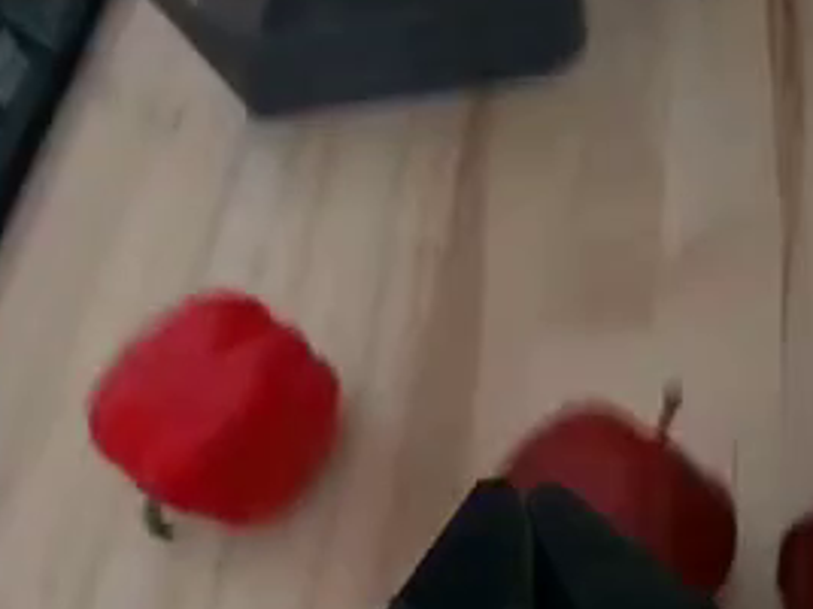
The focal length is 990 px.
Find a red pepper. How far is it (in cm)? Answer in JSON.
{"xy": [213, 404], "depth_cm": 33.3}
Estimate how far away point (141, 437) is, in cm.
33.0
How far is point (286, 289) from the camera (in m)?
0.436
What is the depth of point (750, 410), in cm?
34.4
